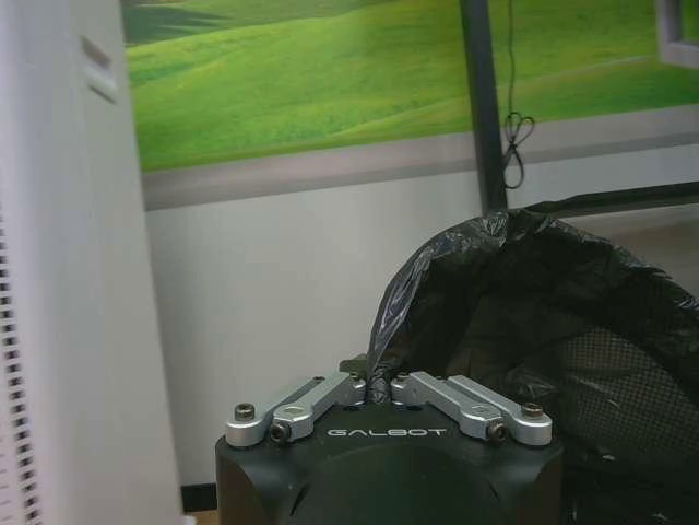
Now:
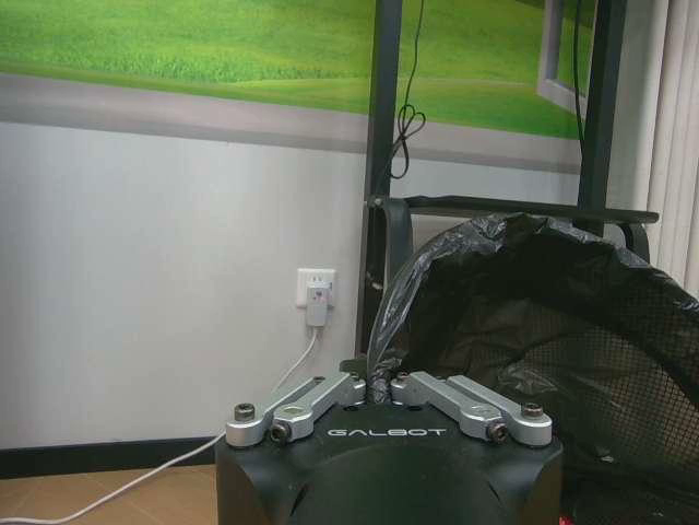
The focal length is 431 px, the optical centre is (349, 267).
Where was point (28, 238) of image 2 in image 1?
[192, 302]
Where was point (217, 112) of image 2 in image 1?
[329, 161]
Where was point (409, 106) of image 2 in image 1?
[514, 113]
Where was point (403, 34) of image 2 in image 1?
[494, 44]
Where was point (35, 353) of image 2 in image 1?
[208, 400]
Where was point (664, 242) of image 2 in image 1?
out of view
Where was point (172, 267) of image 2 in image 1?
[309, 310]
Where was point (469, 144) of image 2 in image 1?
[587, 136]
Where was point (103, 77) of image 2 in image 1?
[232, 154]
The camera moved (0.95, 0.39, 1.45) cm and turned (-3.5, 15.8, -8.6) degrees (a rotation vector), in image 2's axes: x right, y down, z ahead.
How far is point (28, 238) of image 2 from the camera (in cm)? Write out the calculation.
Match in image 1: (192, 302)
Lens distortion: small
Without the rotation = (192, 302) rotated by (3.5, -15.8, 8.6) degrees = (37, 241)
Disparity in x = 37 - 28 = 9 px, too small to triangulate
Estimated depth ≈ 81.0 cm
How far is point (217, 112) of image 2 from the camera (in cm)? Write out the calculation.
Match in image 1: (329, 161)
Lens distortion: small
Without the rotation = (329, 161) rotated by (3.5, -15.8, 8.6) degrees = (224, 115)
Disparity in x = 224 - 217 = 7 px, too small to triangulate
Estimated depth ≈ 86.4 cm
